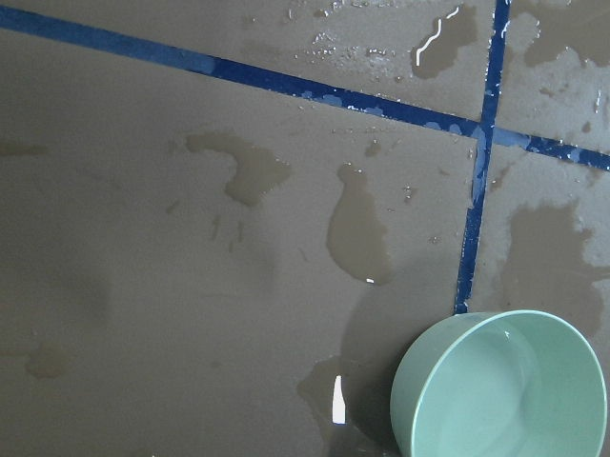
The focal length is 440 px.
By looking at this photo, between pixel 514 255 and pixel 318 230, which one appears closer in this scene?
pixel 318 230

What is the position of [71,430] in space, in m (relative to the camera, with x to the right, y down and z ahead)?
(-0.109, 0.093, 0.206)

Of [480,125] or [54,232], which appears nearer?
[54,232]

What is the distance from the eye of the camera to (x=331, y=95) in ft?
0.770

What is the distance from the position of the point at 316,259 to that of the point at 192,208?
70 millimetres

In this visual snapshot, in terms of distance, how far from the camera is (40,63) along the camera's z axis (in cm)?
19.5

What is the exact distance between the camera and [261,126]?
0.738 ft

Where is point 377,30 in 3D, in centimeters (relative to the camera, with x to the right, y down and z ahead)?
(3.9, -10.9, 24.1)

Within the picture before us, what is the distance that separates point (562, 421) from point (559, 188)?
0.140m

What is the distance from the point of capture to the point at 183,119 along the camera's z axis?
0.214 m

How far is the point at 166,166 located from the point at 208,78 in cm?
4.8

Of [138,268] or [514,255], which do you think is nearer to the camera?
[138,268]

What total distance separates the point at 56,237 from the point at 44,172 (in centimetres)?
2.9

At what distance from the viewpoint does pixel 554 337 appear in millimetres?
240

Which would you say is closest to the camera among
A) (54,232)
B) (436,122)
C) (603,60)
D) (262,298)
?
(54,232)

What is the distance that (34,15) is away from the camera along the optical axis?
0.194 meters

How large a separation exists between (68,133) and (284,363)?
0.153m

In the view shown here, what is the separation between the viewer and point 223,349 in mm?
224

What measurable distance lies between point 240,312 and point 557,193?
0.686 ft

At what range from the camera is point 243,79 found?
221 millimetres

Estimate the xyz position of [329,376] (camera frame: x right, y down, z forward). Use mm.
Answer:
(13, 79, 241)

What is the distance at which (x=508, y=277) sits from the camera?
271mm

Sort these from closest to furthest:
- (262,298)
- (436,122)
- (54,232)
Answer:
(54,232), (262,298), (436,122)
